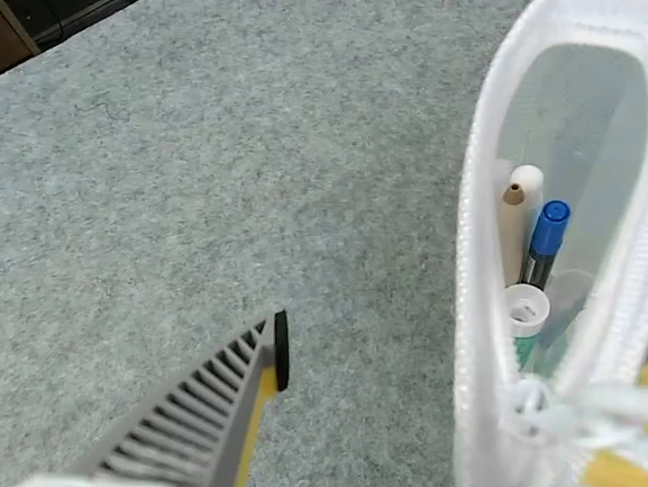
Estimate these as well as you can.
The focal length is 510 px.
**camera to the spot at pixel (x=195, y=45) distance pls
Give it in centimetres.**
38.8

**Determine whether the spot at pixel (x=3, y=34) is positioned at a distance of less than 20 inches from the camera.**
no

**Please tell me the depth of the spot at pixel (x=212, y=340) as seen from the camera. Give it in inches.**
11.7

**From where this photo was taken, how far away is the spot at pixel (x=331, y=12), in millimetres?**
397

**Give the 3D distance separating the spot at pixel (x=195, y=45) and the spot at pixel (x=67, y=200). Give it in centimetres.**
15.2

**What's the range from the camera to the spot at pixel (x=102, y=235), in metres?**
0.325

